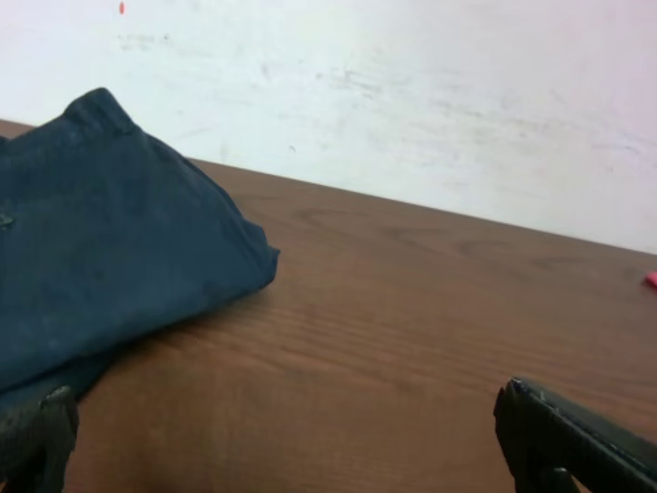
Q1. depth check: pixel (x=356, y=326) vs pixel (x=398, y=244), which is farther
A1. Pixel (x=398, y=244).

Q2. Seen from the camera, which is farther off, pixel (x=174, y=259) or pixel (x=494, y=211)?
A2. Pixel (x=494, y=211).

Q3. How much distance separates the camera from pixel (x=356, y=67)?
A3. About 21.4 in.

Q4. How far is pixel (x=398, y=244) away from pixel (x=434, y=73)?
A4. About 8.5 in.

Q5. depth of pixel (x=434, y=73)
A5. About 21.9 in.

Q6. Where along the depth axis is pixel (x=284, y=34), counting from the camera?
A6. About 20.4 in.

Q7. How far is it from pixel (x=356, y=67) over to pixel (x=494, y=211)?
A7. About 11.4 in.

